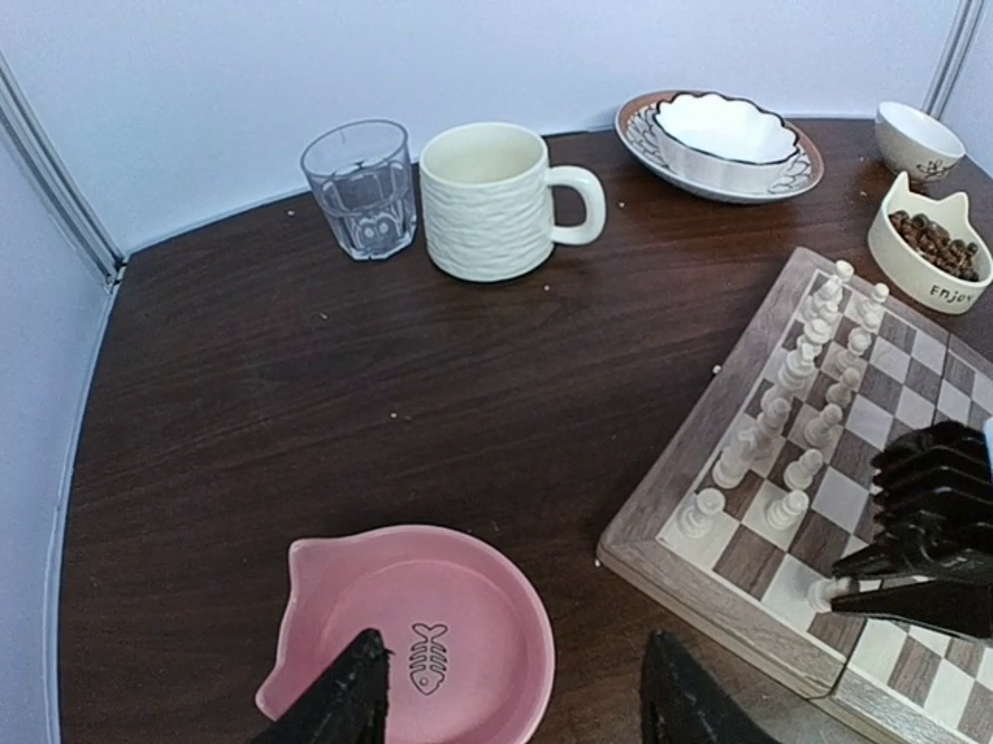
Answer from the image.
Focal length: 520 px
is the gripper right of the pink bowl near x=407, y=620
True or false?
True

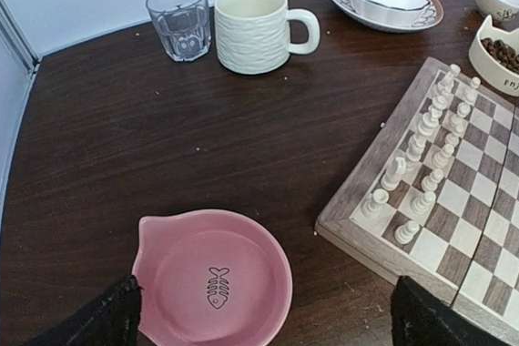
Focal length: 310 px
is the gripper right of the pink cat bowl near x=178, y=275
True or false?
True

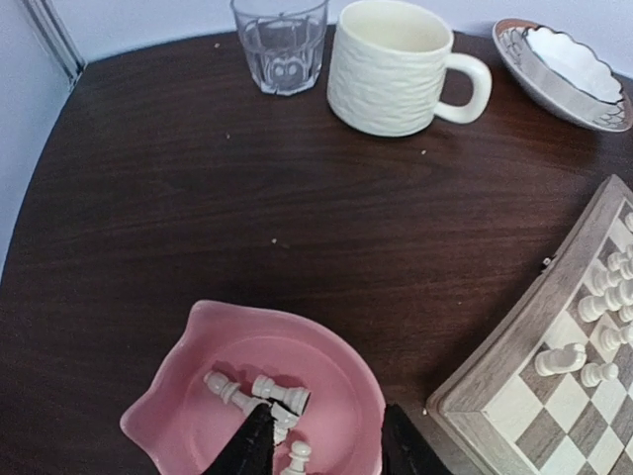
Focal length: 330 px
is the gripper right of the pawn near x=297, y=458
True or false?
True

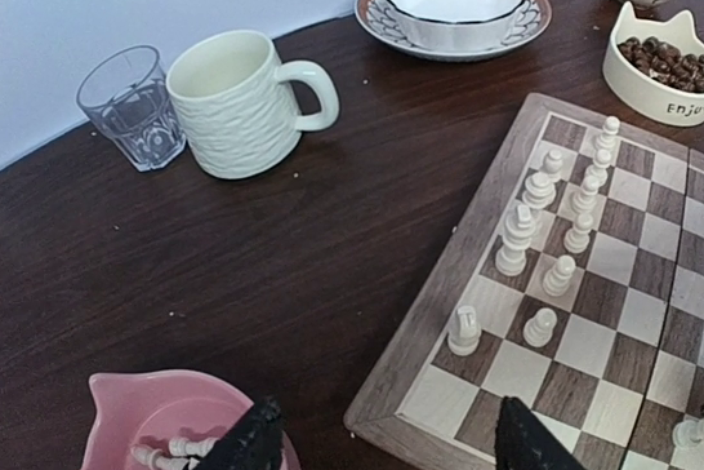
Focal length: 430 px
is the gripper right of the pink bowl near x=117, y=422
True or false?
True

